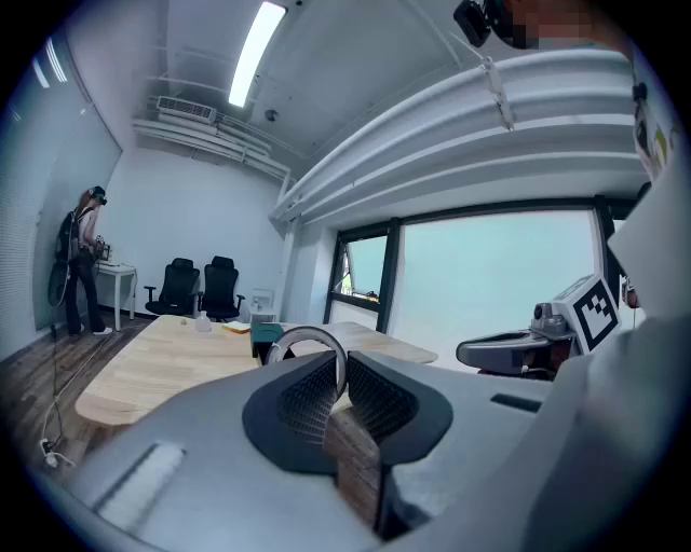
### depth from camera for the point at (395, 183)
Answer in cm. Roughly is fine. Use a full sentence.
From the viewpoint of this photo, the point at (395, 183) is 130 cm away.

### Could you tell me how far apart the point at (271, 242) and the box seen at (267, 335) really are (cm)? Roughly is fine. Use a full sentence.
distance from the point at (271, 242) to the box seen at (267, 335) is roughly 251 cm

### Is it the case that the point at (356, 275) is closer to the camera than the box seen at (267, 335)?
No.

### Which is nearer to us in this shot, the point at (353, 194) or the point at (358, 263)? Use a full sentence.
Comparing the point at (353, 194) and the point at (358, 263), the smaller distance from the camera belongs to the point at (353, 194).

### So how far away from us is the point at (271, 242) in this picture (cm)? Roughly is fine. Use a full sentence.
In this image, the depth of the point at (271, 242) is roughly 278 cm.

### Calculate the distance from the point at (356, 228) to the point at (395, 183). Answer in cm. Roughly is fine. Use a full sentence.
The straight-line distance between the point at (356, 228) and the point at (395, 183) is 85 cm.

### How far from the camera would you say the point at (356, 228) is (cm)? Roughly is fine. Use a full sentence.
The camera is separated from the point at (356, 228) by 207 cm.

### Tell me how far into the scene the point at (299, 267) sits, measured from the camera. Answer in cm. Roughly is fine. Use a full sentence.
In this image, the depth of the point at (299, 267) is roughly 256 cm.

